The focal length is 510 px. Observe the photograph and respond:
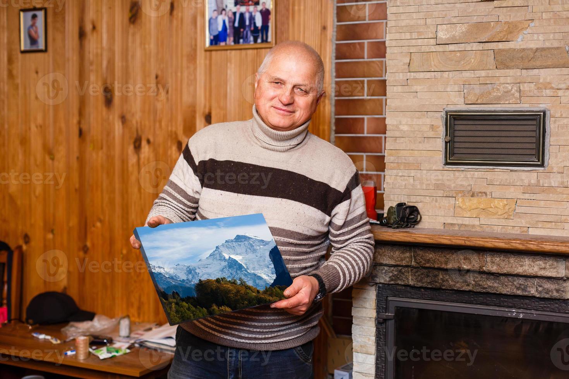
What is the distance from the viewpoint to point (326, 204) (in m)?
1.40

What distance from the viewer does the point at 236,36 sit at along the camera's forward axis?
239 cm

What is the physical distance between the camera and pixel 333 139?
7.59ft

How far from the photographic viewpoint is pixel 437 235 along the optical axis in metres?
1.77

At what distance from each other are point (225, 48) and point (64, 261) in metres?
1.43

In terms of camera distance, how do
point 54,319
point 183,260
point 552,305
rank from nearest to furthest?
point 183,260, point 552,305, point 54,319

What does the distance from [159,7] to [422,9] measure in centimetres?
129

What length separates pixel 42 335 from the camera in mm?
2432

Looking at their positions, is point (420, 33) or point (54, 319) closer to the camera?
point (420, 33)

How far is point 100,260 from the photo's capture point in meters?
2.70

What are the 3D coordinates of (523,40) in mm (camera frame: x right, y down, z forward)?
(852, -532, 1825)

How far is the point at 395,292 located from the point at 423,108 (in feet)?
2.29

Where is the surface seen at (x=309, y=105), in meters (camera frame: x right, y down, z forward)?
(0.07, -0.23, 1.40)

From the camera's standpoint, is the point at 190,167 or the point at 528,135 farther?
the point at 528,135

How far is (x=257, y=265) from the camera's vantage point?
1234 mm

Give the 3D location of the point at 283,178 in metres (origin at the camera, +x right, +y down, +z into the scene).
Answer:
(0.00, -0.03, 1.37)

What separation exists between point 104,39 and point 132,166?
2.17 ft

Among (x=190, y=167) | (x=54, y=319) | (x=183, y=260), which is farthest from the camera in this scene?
(x=54, y=319)

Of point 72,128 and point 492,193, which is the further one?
point 72,128

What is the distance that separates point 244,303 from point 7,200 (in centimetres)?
216

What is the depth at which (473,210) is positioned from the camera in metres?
1.89

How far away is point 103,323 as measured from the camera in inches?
103

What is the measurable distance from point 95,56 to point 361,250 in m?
1.89
